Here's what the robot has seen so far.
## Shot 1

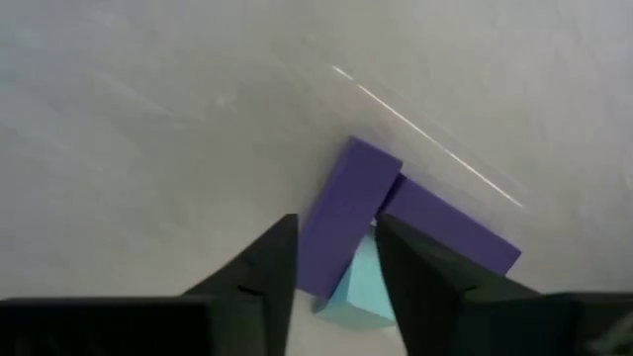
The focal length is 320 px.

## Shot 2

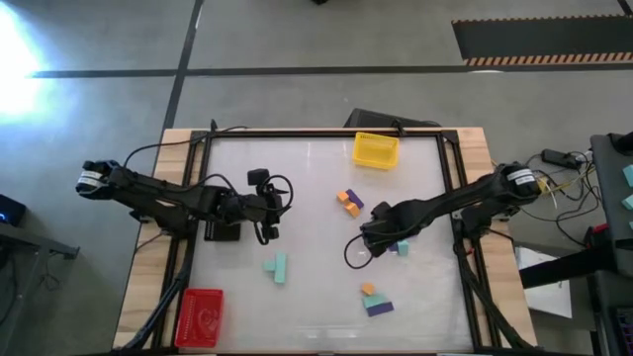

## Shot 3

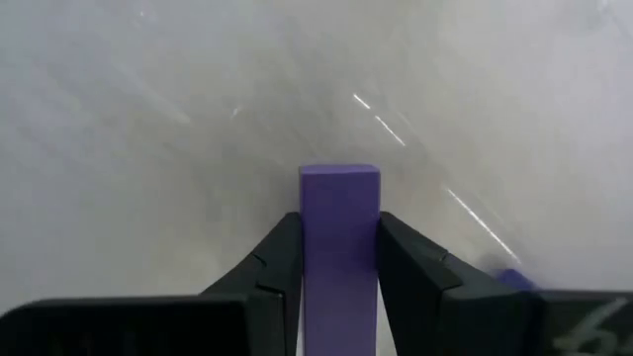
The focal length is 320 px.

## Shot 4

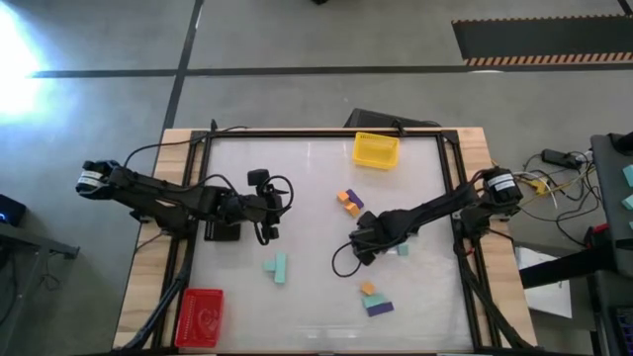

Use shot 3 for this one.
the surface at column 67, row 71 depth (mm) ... 111
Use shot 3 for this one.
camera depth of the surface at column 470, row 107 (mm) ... 120
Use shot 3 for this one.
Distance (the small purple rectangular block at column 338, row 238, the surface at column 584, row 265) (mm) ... 113
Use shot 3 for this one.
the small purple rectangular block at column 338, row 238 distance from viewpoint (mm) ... 99
